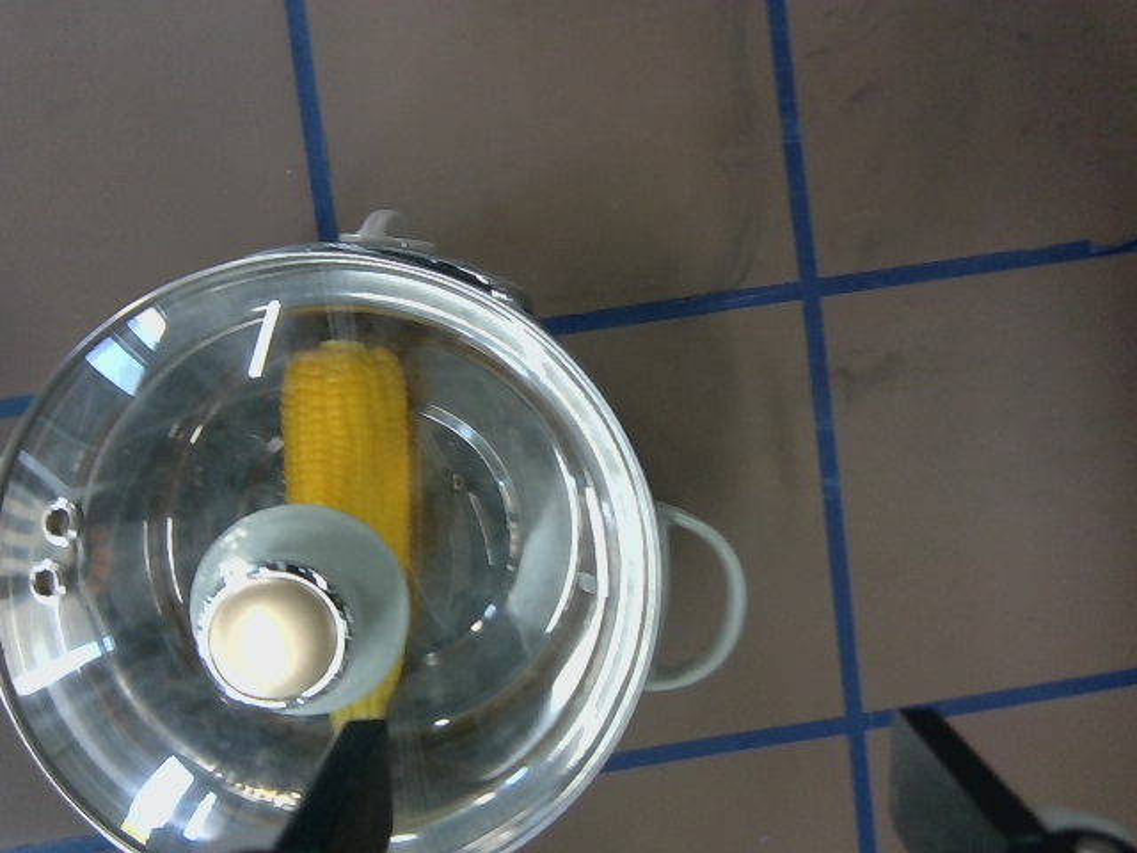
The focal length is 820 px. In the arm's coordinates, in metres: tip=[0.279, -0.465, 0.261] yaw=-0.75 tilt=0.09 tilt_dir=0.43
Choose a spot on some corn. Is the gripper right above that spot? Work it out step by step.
Corn: pixel (345, 422)
Spot straight below the gripper: (590, 568)
Offset right in the image: about -0.094 m
Offset up in the image: about 0.061 m
Image right, in the arm's axes = (cos(yaw), sin(yaw)) = (cos(-0.75), sin(-0.75)) = (0.732, -0.682)
Image up, in the arm's axes = (-sin(yaw), cos(yaw)) = (0.682, 0.732)
Move = offset right * image right + offset up * image up = -0.094 * (0.732, -0.682) + 0.061 * (0.682, 0.732) = (-0.027, 0.109) m
Target = tip + move = (0.279, -0.465) + (-0.027, 0.109) = (0.252, -0.356) m
Length of the move = sqrt((-0.027)^2 + 0.109^2) = 0.112 m
Lined up (within 0.02 m)? 0.112 >= 0.02, so no
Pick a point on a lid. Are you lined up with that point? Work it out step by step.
Lid: pixel (180, 427)
Spot straight below the gripper: (590, 568)
Offset right in the image: about -0.154 m
Offset up in the image: about 0.060 m
Image right, in the arm's axes = (cos(yaw), sin(yaw)) = (cos(-0.75), sin(-0.75)) = (0.732, -0.682)
Image up, in the arm's axes = (-sin(yaw), cos(yaw)) = (0.682, 0.732)
Move = offset right * image right + offset up * image up = -0.154 * (0.732, -0.682) + 0.060 * (0.682, 0.732) = (-0.072, 0.149) m
Target = tip + move = (0.279, -0.465) + (-0.072, 0.149) = (0.207, -0.316) m
Length of the move = sqrt((-0.072)^2 + 0.149^2) = 0.165 m
Lined up (within 0.02 m)? 0.165 >= 0.02, so no
